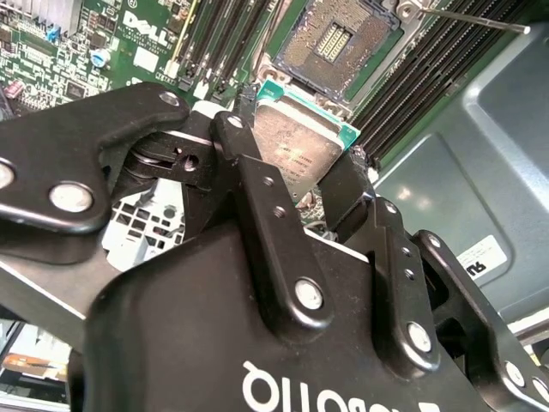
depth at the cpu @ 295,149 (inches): 6.1
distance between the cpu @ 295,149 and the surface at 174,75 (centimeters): 9.5
